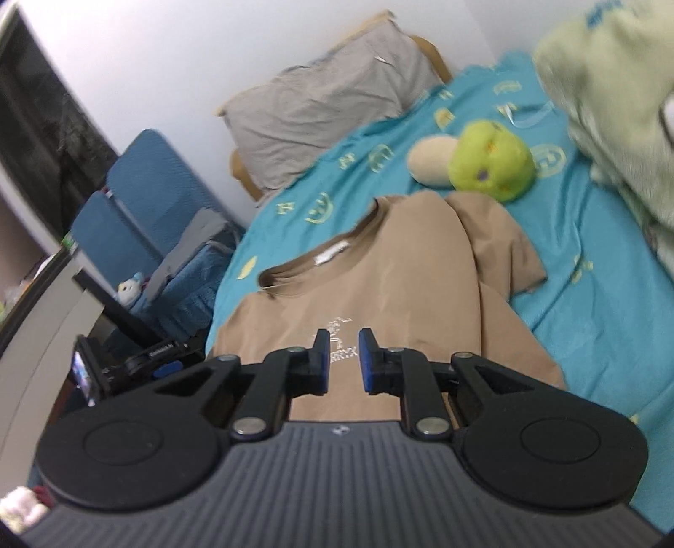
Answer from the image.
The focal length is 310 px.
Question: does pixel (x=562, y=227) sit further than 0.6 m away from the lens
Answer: no

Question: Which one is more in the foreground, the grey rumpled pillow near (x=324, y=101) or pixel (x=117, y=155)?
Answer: the grey rumpled pillow near (x=324, y=101)

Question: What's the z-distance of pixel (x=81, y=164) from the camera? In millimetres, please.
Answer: 1114 mm

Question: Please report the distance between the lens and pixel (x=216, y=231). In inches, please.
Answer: 38.6 in

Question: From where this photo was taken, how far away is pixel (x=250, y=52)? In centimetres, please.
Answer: 91.5 cm

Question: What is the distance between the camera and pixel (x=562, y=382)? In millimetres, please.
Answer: 169 mm

